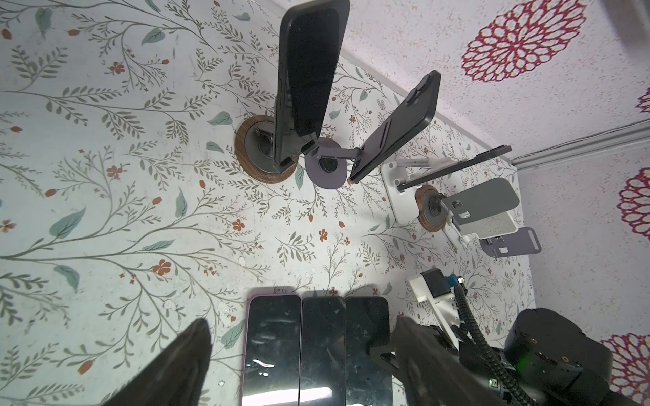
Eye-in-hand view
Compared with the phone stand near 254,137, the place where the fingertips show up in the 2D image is lower.
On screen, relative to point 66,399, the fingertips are higher.
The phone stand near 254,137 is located 26 cm from the end effector's fingertips.
